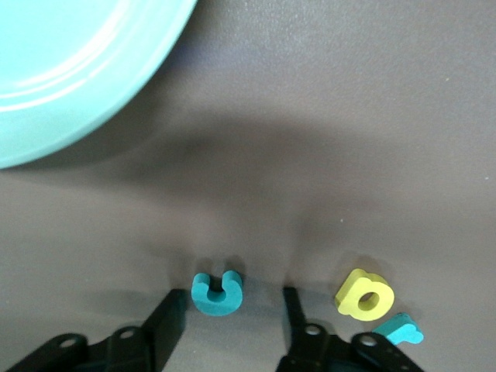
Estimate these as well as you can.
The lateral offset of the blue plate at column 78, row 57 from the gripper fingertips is 2 in to the left.
